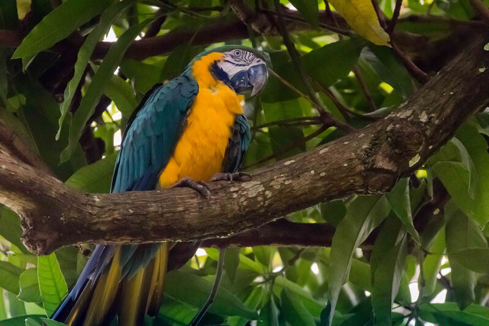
Prompt: Distance of point (x=384, y=164) from camera < 180cm?
Response: yes

Prompt: How far off is the green leaf seen at (x=99, y=85) from whoever took this picture? (in centimeters)
Response: 136

Prompt: Verify: point (x=277, y=239) has smaller depth from the camera than point (x=457, y=70).
Response: no

Prompt: From the camera, how far is point (x=340, y=262)? (in centimeters)
Response: 137

Prompt: Say how far point (x=277, y=239) is from the green leaf seen at (x=99, y=85). (in centimeters)
Response: 42

